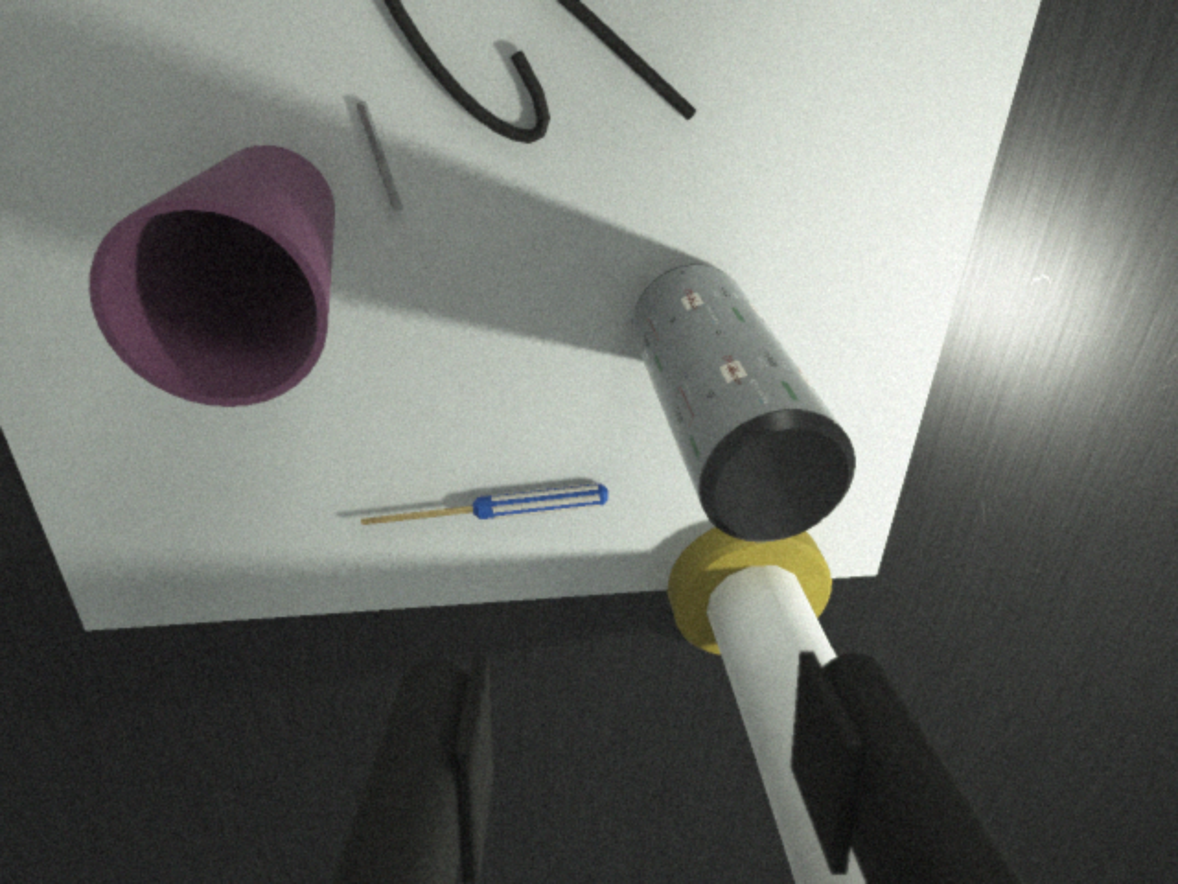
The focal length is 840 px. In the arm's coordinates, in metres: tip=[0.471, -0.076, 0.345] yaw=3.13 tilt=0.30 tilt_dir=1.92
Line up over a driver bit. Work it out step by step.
Driver bit: pixel (380, 155)
Where the gripper would land: (522, 185)
Error right in the picture ≈ -0.055 m
Error up in the picture ≈ 0.014 m
Picture right, in the arm's axes = (cos(yaw), sin(yaw)) = (cos(3.13), sin(3.13)) = (-1.000, 0.012)
Picture up, in the arm's axes = (-sin(yaw), cos(yaw)) = (-0.012, -1.000)
Move = error right * picture right + error up * picture up = -0.055 * (-1.000, 0.012) + 0.014 * (-0.012, -1.000) = (0.055, -0.015) m
Goal = tip + move = (0.471, -0.076) + (0.055, -0.015) = (0.526, -0.091) m
Length of the move = sqrt(0.055^2 + (-0.015)^2) = 0.057 m
Lined up before the move (within 0.02 m)? 0.057 >= 0.02, so no
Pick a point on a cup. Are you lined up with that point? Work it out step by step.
Cup: pixel (221, 280)
Where the gripper would land: (522, 185)
Error right in the picture ≈ -0.116 m
Error up in the picture ≈ -0.021 m
Picture right, in the arm's axes = (cos(yaw), sin(yaw)) = (cos(3.13), sin(3.13)) = (-1.000, 0.012)
Picture up, in the arm's axes = (-sin(yaw), cos(yaw)) = (-0.012, -1.000)
Move = error right * picture right + error up * picture up = -0.116 * (-1.000, 0.012) + (-0.021) * (-0.012, -1.000) = (0.116, 0.020) m
Goal = tip + move = (0.471, -0.076) + (0.116, 0.020) = (0.587, -0.056) m
Length of the move = sqrt(0.116^2 + 0.020^2) = 0.118 m
Lined up (within 0.02 m)? 0.118 >= 0.02, so no
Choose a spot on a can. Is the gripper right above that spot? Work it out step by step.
Can: pixel (740, 407)
Where the gripper would land: (522, 185)
Error right in the picture ≈ 0.060 m
Error up in the picture ≈ -0.038 m
Picture right, in the arm's axes = (cos(yaw), sin(yaw)) = (cos(3.13), sin(3.13)) = (-1.000, 0.012)
Picture up, in the arm's axes = (-sin(yaw), cos(yaw)) = (-0.012, -1.000)
Move = error right * picture right + error up * picture up = 0.060 * (-1.000, 0.012) + (-0.038) * (-0.012, -1.000) = (-0.060, 0.039) m
Goal = tip + move = (0.471, -0.076) + (-0.060, 0.039) = (0.411, -0.037) m
Length of the move = sqrt((-0.060)^2 + 0.039^2) = 0.072 m
Lined up (within 0.02 m)? 0.072 >= 0.02, so no
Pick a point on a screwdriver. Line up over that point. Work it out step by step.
Screwdriver: pixel (516, 503)
Where the gripper would land: (522, 185)
Error right in the picture ≈ -0.010 m
Error up in the picture ≈ -0.153 m
Picture right, in the arm's axes = (cos(yaw), sin(yaw)) = (cos(3.13), sin(3.13)) = (-1.000, 0.012)
Picture up, in the arm's axes = (-sin(yaw), cos(yaw)) = (-0.012, -1.000)
Move = error right * picture right + error up * picture up = -0.010 * (-1.000, 0.012) + (-0.153) * (-0.012, -1.000) = (0.012, 0.153) m
Goal = tip + move = (0.471, -0.076) + (0.012, 0.153) = (0.483, 0.077) m
Length of the move = sqrt(0.012^2 + 0.153^2) = 0.153 m
Lined up before the move (within 0.02 m)? 0.153 >= 0.02, so no
